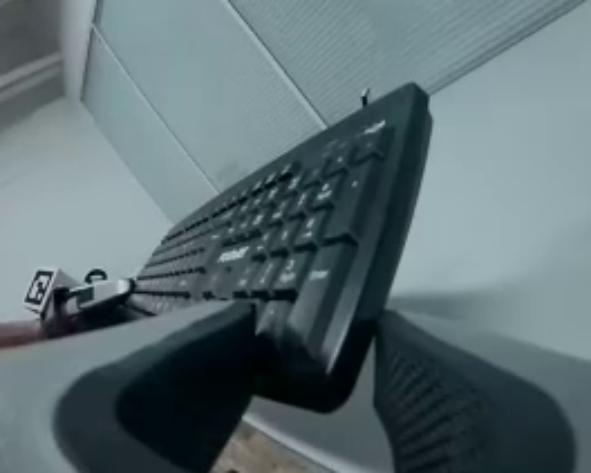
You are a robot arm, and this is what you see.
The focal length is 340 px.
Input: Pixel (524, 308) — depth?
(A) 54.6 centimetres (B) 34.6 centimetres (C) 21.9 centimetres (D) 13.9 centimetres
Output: (C) 21.9 centimetres
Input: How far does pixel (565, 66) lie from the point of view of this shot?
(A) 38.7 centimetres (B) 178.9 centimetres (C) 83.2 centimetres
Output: (A) 38.7 centimetres
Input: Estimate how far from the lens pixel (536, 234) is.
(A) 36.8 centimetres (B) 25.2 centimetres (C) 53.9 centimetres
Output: (B) 25.2 centimetres
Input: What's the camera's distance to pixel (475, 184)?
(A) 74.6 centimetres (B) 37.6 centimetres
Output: (B) 37.6 centimetres
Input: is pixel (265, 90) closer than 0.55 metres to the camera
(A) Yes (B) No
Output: (B) No
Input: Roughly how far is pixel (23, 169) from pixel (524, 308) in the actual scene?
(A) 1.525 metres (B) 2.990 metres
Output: (B) 2.990 metres
